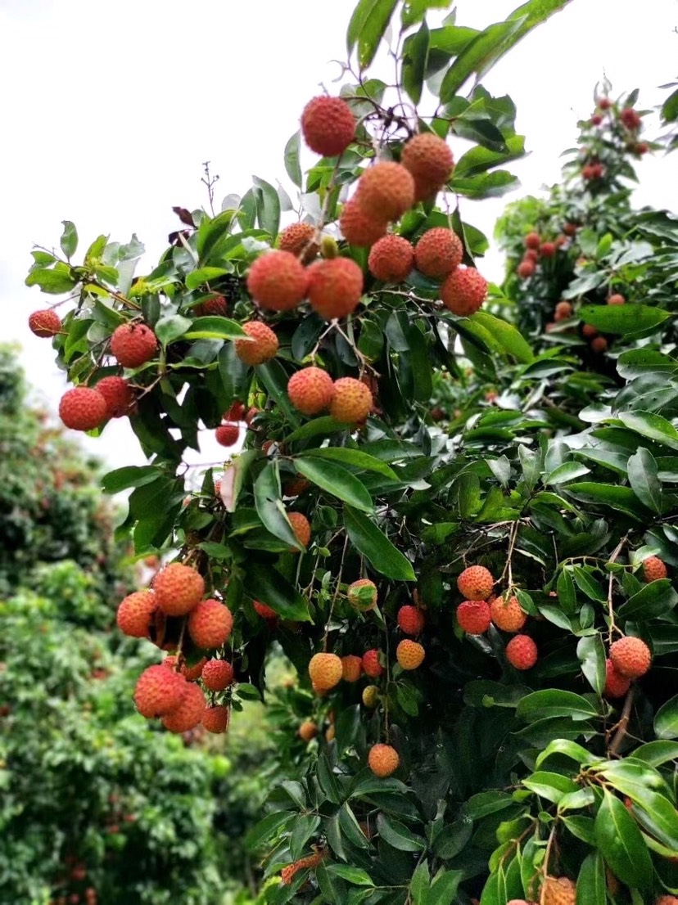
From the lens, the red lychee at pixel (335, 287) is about 549 mm away.
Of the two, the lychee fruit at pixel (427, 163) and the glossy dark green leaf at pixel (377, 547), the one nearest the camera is the lychee fruit.
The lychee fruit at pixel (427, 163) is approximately 30 mm in width.
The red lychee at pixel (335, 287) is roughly 30 mm across.
